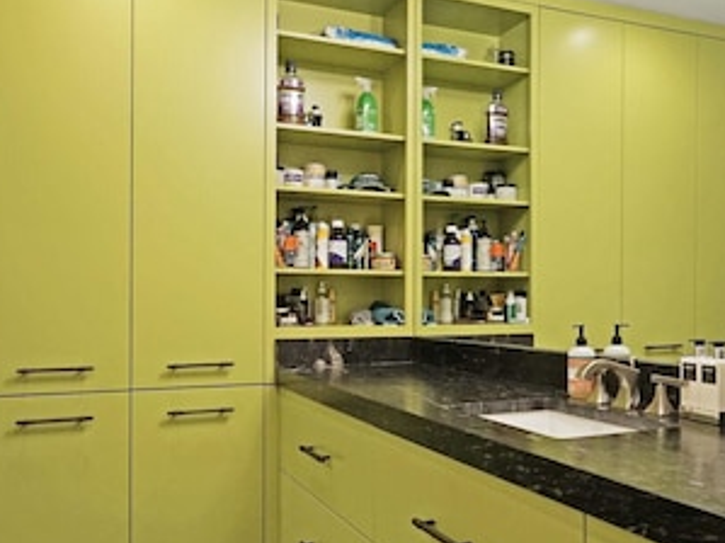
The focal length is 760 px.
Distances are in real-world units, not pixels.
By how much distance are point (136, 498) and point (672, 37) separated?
6.77 ft

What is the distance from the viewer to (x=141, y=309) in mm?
2477

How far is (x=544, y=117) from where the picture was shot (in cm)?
238

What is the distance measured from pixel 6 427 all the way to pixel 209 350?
63 centimetres

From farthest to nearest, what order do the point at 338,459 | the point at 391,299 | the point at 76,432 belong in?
the point at 391,299 > the point at 76,432 > the point at 338,459

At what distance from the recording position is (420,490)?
152 cm

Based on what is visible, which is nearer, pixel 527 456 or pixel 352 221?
pixel 527 456

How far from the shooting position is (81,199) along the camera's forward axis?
2.43m

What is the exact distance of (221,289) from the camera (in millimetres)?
2569

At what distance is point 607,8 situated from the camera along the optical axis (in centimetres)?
205

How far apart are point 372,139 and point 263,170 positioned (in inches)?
17.2

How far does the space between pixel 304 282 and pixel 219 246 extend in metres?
0.39

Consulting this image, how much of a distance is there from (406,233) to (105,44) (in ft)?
3.81

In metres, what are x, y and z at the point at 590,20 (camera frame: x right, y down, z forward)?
(0.65, -0.71, 2.10)

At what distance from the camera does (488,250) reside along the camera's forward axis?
2.65 meters

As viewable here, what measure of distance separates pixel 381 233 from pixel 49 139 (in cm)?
117

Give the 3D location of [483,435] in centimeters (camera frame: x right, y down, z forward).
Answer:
(22, 29, 130)

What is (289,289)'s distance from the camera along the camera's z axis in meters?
2.81

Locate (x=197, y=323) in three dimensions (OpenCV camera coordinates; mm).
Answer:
(-532, 175, 2537)

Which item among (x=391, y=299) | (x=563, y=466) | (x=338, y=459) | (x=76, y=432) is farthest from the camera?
(x=391, y=299)

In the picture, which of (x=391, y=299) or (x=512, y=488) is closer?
(x=512, y=488)

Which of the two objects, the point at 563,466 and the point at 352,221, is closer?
the point at 563,466

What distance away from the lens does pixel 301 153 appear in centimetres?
286
